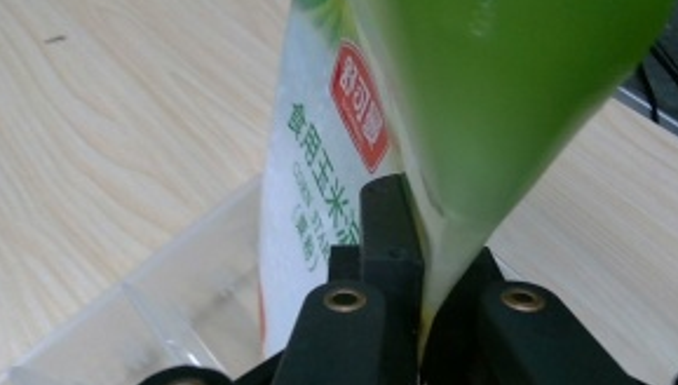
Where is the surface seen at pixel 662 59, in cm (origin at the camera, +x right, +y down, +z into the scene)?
(69.4, -28.4, 105.8)

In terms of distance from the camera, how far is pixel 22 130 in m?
0.33

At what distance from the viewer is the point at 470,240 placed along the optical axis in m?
0.09

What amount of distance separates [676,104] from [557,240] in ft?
3.18

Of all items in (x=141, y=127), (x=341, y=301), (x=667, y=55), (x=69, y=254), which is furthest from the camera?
(x=667, y=55)

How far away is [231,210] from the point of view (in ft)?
0.74

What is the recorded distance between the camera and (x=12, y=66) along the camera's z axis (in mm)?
357

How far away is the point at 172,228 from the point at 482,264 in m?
0.23

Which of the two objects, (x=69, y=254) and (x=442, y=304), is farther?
(x=69, y=254)

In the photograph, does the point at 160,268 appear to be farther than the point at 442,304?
Yes

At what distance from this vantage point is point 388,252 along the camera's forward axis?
8.1cm

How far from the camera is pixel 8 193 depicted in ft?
0.99

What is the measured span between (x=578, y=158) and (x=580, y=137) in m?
0.01

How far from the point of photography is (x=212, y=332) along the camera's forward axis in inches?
9.66

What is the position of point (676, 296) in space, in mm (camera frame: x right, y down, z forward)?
(161, 50, 235)

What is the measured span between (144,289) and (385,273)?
0.531ft

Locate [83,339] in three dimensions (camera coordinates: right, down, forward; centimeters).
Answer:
(-10.2, 5.9, 20.7)

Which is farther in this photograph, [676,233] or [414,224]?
[676,233]

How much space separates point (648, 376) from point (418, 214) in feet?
0.64

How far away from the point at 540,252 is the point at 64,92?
311mm

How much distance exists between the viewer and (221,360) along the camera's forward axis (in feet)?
0.78

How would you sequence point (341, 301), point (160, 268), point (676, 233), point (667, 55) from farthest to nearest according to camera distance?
point (667, 55) → point (676, 233) → point (160, 268) → point (341, 301)

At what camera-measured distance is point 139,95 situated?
33.3 centimetres
